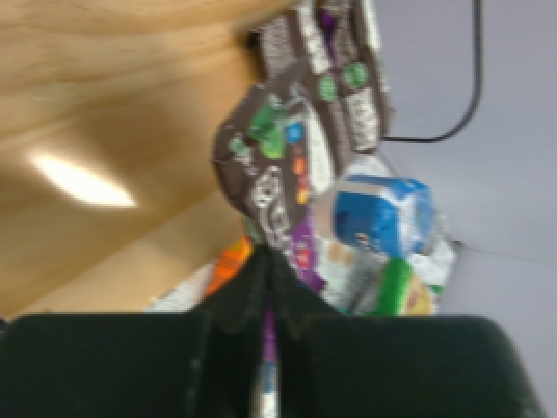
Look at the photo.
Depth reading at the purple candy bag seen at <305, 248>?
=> 0.161 meters.
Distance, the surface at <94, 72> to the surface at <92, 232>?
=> 0.071 meters.
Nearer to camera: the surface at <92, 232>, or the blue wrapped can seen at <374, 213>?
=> The surface at <92, 232>.
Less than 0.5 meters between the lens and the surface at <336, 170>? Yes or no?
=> Yes.
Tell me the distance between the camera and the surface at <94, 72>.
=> 0.147 meters.
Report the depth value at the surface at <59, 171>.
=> 0.144 meters.
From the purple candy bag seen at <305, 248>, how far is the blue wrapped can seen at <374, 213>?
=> 0.294 meters.
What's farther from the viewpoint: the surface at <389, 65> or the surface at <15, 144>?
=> The surface at <389, 65>.
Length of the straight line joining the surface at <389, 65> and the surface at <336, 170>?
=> 0.249 meters.
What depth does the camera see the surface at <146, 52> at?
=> 0.160 meters.
